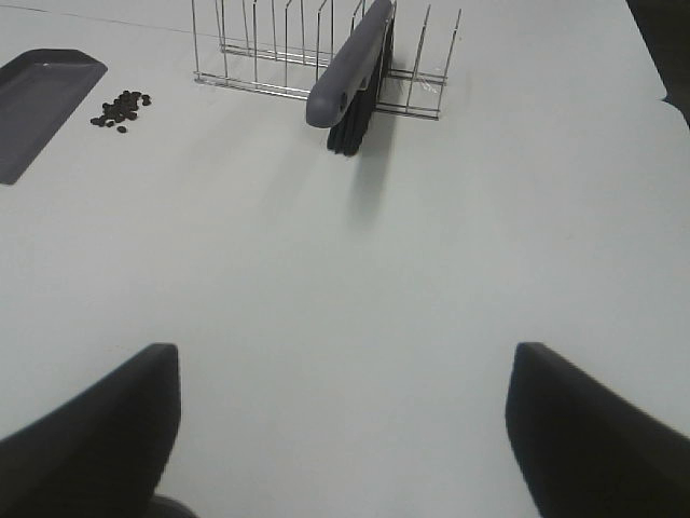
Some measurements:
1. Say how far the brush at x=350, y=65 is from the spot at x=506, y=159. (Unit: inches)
Around 9.1 inches.
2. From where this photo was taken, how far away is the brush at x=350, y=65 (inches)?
Around 17.9 inches.
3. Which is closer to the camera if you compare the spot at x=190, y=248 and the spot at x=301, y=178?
The spot at x=190, y=248.
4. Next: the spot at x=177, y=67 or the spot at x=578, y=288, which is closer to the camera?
The spot at x=578, y=288.
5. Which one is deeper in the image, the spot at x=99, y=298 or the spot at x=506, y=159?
The spot at x=506, y=159.
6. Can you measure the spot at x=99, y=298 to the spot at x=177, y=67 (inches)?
Around 14.0 inches.
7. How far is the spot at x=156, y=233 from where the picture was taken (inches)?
Around 19.2 inches.
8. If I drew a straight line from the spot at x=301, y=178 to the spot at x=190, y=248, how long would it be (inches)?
Around 5.4 inches.
